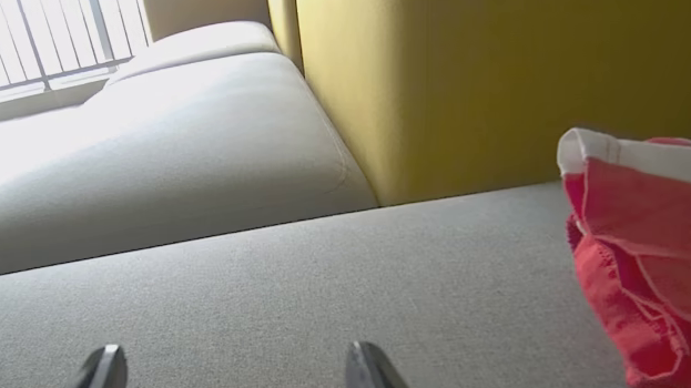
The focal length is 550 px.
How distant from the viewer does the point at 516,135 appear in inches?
22.60

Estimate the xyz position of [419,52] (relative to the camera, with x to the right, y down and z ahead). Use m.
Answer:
(0.063, -0.124, 0.560)

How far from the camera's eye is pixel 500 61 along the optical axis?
554mm

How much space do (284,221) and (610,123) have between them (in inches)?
12.47

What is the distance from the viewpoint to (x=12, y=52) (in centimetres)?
361.0

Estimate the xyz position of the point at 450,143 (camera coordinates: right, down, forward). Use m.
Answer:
(0.097, -0.044, 0.578)

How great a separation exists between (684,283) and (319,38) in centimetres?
93.2

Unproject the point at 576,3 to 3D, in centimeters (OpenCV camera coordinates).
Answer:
(18.6, -15.2, 54.3)

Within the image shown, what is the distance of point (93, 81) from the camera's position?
11.922ft

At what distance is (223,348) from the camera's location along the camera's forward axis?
0.856ft

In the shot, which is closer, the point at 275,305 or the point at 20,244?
the point at 275,305

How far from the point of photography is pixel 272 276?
333mm

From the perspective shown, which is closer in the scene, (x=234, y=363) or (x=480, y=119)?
(x=234, y=363)

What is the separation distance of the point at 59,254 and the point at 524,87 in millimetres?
498

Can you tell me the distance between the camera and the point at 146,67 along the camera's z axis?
1803mm

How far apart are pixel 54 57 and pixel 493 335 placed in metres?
4.099

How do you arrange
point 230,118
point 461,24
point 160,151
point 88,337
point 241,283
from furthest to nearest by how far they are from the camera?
point 230,118 > point 160,151 > point 461,24 > point 241,283 > point 88,337

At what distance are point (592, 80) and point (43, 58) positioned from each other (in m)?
3.919

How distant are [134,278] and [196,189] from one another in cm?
27.2

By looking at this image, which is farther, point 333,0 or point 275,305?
point 333,0

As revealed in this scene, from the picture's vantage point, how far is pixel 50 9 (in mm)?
3594

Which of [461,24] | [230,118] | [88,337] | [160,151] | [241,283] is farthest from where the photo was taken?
[230,118]

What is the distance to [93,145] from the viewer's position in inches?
32.84
